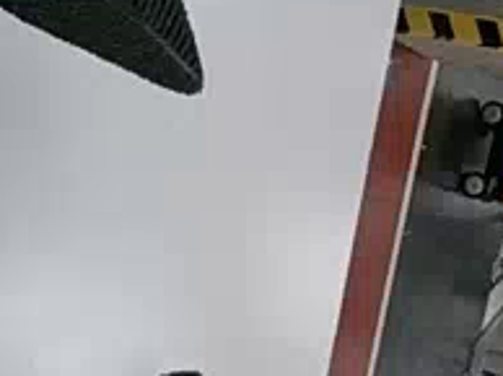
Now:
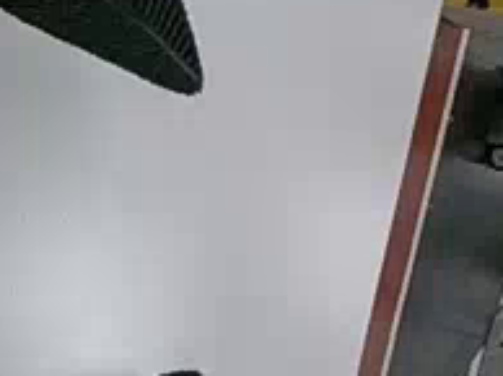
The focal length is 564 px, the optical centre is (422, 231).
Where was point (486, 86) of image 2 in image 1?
[457, 117]
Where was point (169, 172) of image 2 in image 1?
[114, 196]
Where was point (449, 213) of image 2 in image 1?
[425, 242]
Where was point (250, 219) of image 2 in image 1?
[201, 243]
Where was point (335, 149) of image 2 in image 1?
[289, 174]
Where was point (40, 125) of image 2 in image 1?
out of view
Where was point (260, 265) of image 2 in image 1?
[214, 289]
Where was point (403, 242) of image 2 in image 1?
[379, 272]
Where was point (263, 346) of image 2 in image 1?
[219, 371]
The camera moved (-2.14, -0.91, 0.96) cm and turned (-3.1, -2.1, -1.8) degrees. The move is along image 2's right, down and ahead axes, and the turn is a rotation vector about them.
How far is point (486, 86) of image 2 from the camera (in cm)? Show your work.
Match in image 1: (457, 117)
Lens distortion: small
With the camera's turn undone = (457, 117) rotated by (3.1, 2.1, 1.8) degrees = (482, 86)
Parallax in x = 482 - 486 = -4 px, too small to triangulate
Estimated depth ≈ 372.3 cm
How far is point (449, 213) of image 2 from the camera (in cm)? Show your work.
Match in image 1: (425, 242)
Lens distortion: small
With the camera's turn undone = (425, 242) rotated by (3.1, 2.1, 1.8) degrees = (446, 212)
Parallax in x = 446 - 449 = -3 px, too small to triangulate
Estimated depth ≈ 378.1 cm
